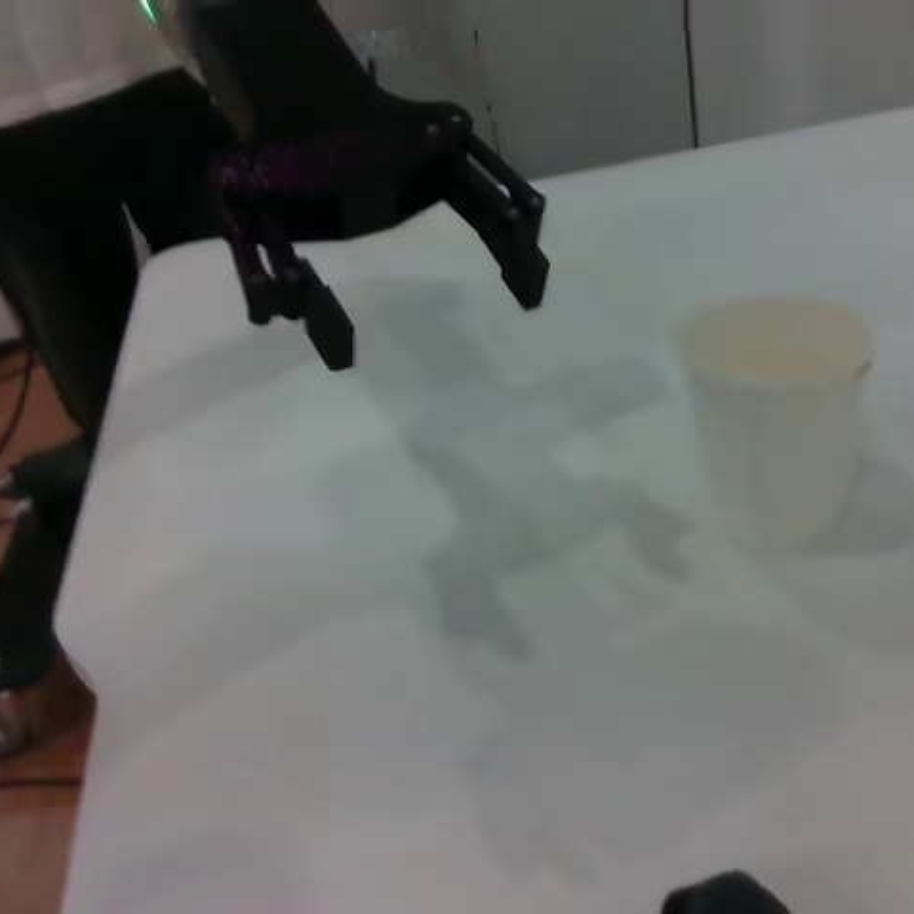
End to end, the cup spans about 9.8 centimeters.
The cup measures 6.0 centimeters across.
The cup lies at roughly 43.0 centimeters from the camera.
